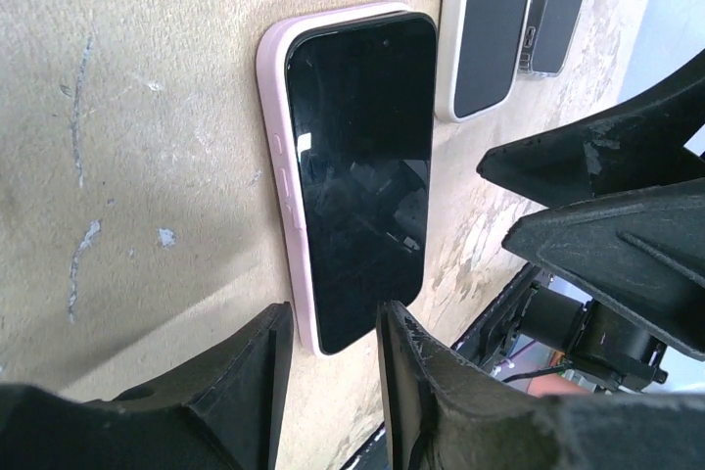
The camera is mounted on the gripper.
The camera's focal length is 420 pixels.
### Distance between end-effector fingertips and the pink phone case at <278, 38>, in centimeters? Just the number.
8.9

